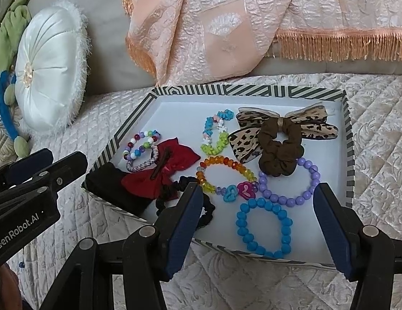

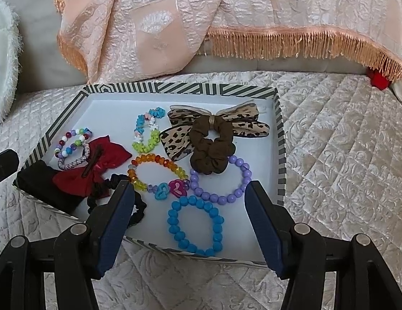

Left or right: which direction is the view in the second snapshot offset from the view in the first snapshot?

Right.

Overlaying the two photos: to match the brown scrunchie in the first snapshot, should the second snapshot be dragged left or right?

Right.

